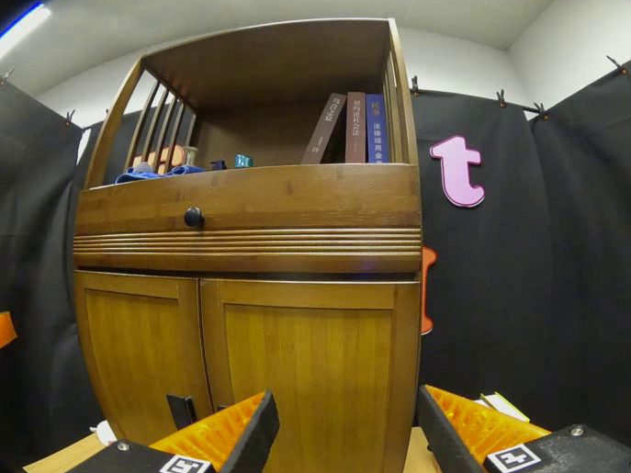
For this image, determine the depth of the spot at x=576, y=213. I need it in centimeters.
69.0 centimeters

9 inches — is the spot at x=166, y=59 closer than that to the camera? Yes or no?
No

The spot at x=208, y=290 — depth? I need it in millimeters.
362 millimeters

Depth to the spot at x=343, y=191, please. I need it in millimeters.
364 millimeters

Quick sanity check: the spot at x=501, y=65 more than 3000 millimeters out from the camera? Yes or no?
No

